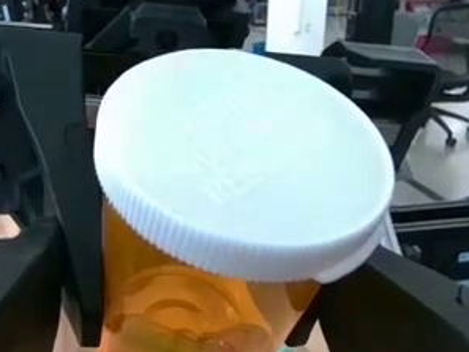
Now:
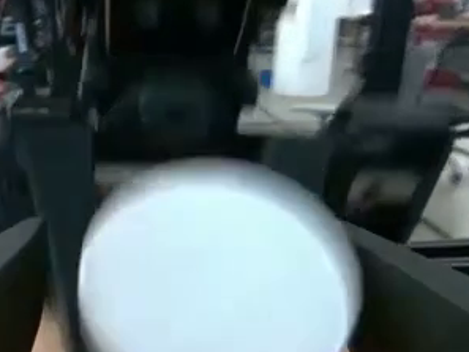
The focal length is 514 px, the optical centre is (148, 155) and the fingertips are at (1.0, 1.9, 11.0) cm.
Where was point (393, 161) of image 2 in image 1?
[379, 110]
